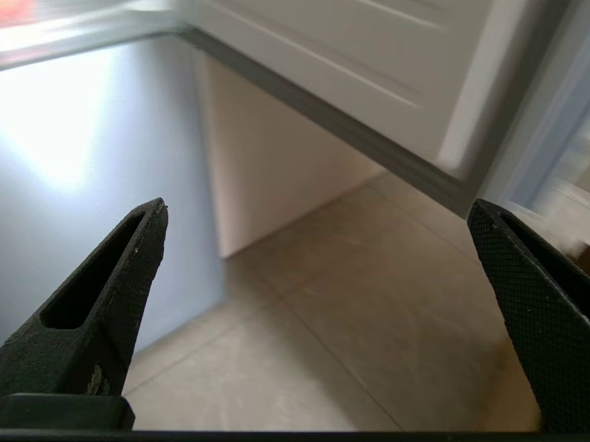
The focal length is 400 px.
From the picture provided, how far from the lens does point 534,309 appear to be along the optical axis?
0.090 m

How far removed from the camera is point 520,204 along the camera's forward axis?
31.4 centimetres

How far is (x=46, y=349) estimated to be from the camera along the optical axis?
68mm

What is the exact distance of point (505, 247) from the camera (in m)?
0.102

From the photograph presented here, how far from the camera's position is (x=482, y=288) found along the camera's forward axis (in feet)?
3.969

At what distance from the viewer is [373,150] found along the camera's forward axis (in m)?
0.353

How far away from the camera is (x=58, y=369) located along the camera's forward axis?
0.212 ft
